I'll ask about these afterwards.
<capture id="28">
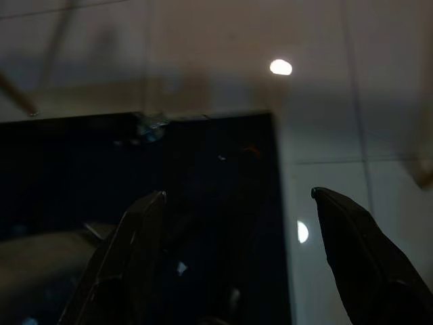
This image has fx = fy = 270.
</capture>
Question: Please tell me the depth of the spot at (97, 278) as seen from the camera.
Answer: 68 millimetres

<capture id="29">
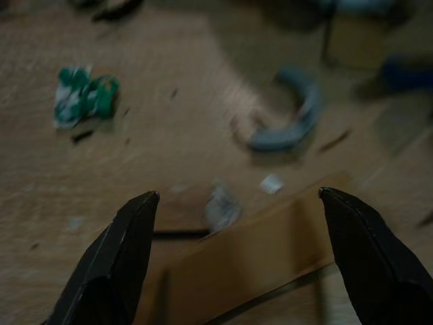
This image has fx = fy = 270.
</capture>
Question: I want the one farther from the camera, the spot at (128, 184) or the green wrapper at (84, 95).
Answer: the green wrapper at (84, 95)

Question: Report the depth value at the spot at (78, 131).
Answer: 183 millimetres

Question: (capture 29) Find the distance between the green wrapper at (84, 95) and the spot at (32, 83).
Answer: 51 millimetres

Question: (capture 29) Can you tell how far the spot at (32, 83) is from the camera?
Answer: 208 millimetres

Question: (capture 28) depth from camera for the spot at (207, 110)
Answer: 754 millimetres

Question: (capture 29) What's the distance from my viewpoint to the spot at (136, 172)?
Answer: 166 millimetres

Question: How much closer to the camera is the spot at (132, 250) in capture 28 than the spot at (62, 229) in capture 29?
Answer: 80 millimetres

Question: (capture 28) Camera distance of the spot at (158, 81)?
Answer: 781 millimetres

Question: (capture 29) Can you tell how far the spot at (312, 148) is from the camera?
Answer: 155 millimetres

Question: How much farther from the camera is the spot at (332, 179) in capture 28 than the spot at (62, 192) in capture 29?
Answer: 466 millimetres

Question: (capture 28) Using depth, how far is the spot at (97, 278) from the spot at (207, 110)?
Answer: 705 millimetres

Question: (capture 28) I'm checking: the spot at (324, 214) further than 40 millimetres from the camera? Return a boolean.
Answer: true

